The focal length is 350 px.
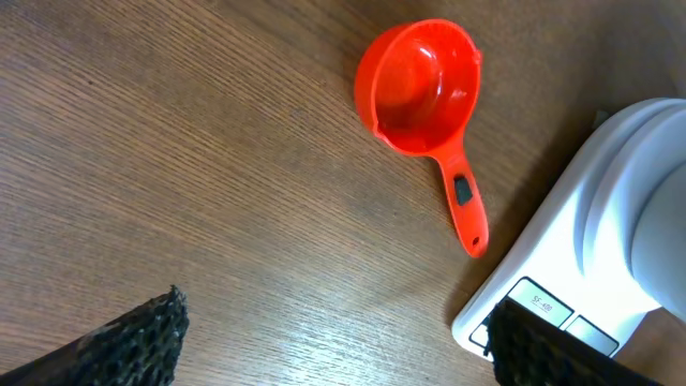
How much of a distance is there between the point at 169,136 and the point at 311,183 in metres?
0.068

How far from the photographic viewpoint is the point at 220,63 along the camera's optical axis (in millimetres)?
151

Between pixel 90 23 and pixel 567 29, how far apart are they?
248 mm

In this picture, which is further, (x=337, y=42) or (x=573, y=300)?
(x=573, y=300)

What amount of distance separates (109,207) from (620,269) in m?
0.290

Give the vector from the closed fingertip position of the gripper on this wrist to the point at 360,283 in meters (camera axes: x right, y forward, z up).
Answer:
(0.011, 0.109, -0.019)

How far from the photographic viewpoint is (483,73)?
19.6cm

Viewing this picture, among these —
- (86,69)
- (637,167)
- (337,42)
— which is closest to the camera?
(86,69)

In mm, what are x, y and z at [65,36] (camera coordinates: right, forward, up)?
(-106, 131, 60)

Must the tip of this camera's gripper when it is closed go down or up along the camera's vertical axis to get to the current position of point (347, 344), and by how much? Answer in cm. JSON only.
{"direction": "down", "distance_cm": 5.8}

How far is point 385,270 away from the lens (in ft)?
0.680

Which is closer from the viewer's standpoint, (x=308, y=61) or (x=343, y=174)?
(x=308, y=61)

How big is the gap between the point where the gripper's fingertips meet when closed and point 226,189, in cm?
9.6

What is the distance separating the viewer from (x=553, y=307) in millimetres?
236

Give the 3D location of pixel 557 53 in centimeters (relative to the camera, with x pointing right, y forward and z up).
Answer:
(13.1, 21.1, 8.6)

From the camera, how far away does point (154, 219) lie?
0.158 metres

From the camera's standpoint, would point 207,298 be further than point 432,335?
No

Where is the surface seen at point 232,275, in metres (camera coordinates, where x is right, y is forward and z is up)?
(-0.057, 0.177, -0.041)

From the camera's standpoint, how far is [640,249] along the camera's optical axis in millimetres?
207

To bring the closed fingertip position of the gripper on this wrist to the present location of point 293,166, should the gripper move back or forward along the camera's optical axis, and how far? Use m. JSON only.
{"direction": "forward", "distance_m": 0.078}

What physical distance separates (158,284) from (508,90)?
21.7cm

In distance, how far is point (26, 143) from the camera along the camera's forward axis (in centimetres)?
13.5

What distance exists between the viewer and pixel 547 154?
228mm

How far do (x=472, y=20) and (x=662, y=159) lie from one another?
141 mm

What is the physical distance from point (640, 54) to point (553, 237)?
0.468ft

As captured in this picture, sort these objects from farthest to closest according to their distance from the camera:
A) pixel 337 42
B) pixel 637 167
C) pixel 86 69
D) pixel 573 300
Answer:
pixel 573 300, pixel 637 167, pixel 337 42, pixel 86 69

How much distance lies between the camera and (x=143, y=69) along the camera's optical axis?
14.2cm
